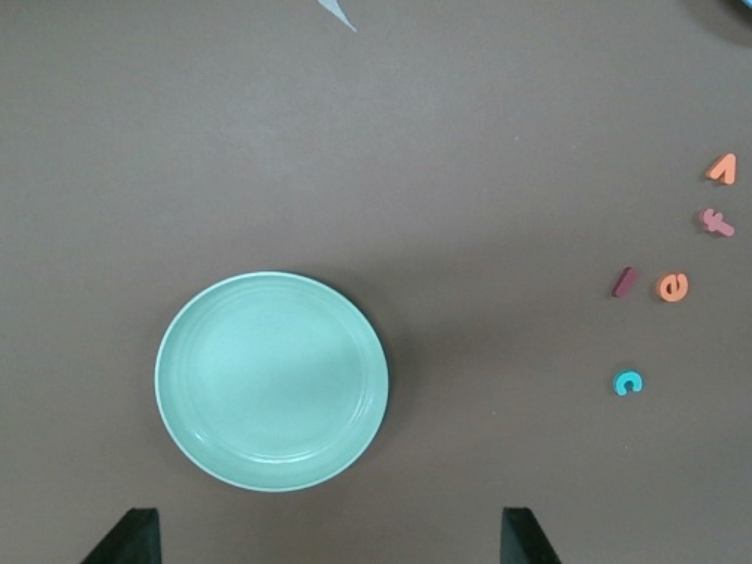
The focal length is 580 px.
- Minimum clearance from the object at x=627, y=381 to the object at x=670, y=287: 6.9 centimeters
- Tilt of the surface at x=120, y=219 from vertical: 90 degrees
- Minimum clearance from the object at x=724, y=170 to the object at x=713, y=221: 2.4 centimeters
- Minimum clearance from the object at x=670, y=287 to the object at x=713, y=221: 4.1 centimeters
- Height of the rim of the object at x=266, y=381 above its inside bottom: 1.8 centimeters
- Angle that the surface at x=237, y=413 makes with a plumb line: 88 degrees
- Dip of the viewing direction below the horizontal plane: 80 degrees
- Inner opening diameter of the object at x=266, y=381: 18.7 centimeters
